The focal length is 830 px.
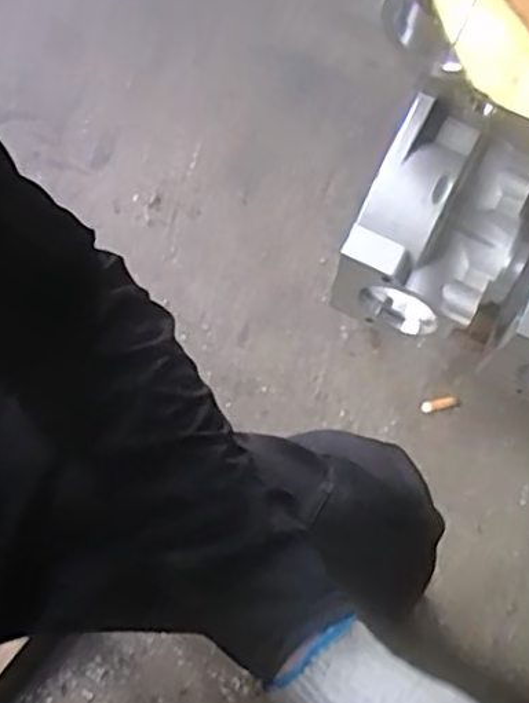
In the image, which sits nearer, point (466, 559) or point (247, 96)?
point (466, 559)

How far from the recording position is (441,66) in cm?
72.0

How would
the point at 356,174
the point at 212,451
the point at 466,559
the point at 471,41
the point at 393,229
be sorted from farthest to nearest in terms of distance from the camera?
the point at 356,174 → the point at 466,559 → the point at 393,229 → the point at 471,41 → the point at 212,451

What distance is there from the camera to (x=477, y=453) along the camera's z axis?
1000mm

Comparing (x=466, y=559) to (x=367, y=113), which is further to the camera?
(x=367, y=113)

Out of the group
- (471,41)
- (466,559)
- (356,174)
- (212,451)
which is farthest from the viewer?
(356,174)

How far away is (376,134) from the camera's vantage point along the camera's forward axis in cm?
114.7

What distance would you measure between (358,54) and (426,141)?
0.487 m

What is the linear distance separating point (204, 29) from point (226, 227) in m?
0.333

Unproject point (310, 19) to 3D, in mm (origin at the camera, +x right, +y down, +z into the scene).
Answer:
(67, -482, 1217)

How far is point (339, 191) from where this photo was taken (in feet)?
3.626

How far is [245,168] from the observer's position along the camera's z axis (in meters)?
1.111

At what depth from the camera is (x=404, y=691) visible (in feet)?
1.131

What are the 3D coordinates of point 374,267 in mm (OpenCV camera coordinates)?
(96, -74, 740)

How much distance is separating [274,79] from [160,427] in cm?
89.3

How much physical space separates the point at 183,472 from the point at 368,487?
0.149 meters

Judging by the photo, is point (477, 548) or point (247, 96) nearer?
point (477, 548)

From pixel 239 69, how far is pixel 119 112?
7.45 inches

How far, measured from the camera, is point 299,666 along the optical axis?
358 millimetres

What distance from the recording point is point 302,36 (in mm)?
1209

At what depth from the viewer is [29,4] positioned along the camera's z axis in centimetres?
118.3

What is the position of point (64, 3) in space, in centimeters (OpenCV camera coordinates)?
(-28.9, -50.2, 119.1)

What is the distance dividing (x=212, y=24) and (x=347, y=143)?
279 mm
